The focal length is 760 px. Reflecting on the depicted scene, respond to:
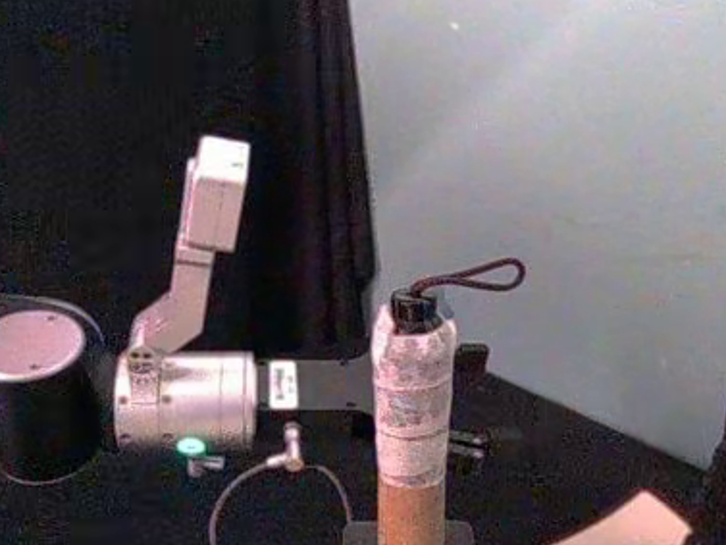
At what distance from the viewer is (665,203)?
24.15 inches

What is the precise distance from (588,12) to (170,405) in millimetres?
490

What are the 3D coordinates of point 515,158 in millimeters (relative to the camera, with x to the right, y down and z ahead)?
(154, -114, 769)

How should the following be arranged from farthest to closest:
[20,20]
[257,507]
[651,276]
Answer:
[20,20] → [651,276] → [257,507]

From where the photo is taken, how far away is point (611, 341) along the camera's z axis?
0.685m

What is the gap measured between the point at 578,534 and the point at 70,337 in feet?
1.171

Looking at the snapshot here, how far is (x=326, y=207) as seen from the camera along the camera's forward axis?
1029mm

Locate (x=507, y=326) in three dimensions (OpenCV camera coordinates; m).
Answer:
(0.156, 0.058, 0.813)

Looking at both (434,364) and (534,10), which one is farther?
(534,10)

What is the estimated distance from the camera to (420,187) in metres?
0.926

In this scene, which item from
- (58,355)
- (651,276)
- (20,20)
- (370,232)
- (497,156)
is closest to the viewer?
(58,355)

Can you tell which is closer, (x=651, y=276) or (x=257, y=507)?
(x=257, y=507)

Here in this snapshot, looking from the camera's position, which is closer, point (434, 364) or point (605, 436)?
point (434, 364)

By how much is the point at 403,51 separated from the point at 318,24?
149mm

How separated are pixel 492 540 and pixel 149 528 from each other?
249mm

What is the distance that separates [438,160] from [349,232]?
19.9cm

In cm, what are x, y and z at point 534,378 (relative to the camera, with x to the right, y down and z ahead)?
(17.9, 11.1, 78.4)

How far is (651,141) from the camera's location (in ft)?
2.026

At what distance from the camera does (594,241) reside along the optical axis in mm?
687

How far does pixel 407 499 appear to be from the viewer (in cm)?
12.9

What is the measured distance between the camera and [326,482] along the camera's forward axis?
61.1 cm

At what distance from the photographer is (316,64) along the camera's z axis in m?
1.005

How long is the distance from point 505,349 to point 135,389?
0.499 m
